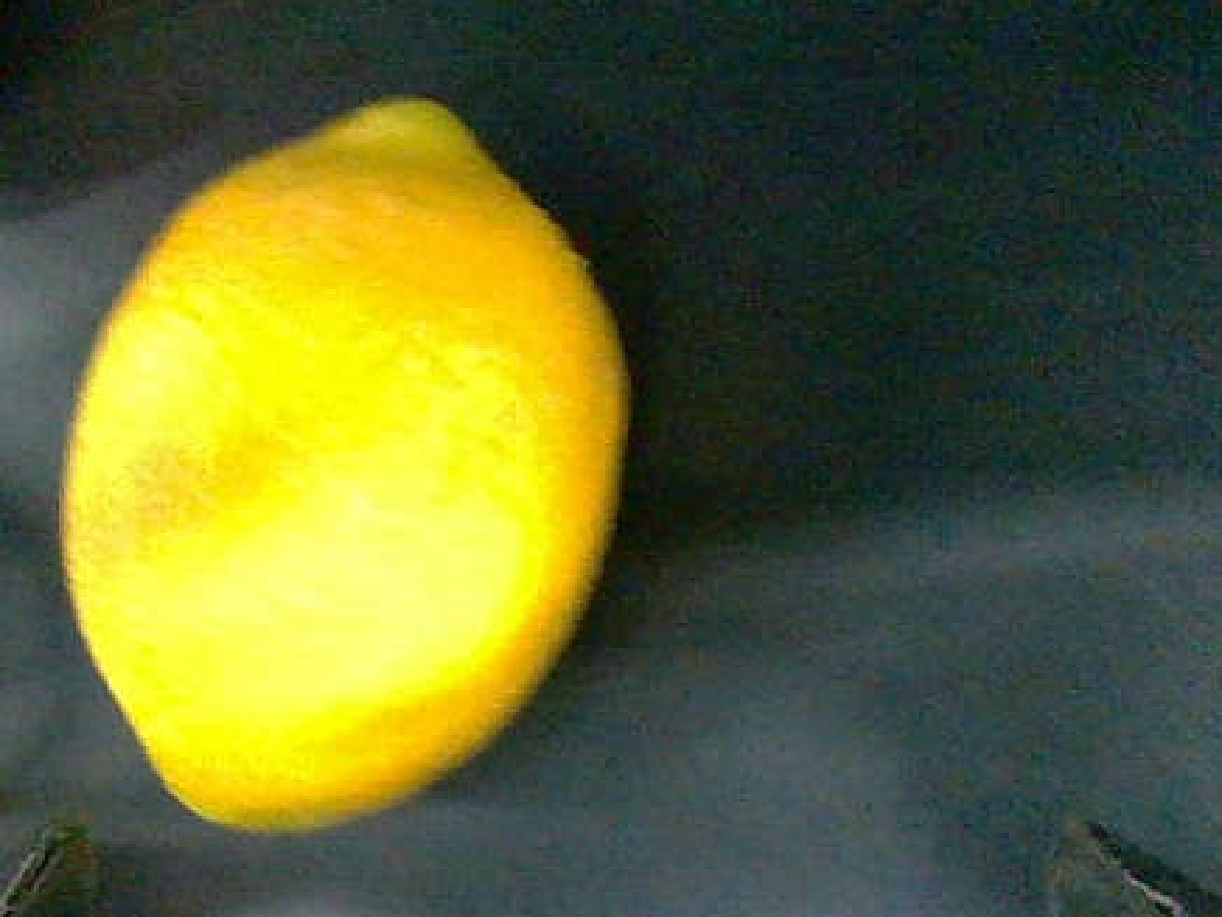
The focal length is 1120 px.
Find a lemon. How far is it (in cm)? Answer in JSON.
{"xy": [346, 461], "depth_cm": 11.3}
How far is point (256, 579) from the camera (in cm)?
11.6
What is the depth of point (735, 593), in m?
0.15
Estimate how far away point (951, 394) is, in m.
0.14
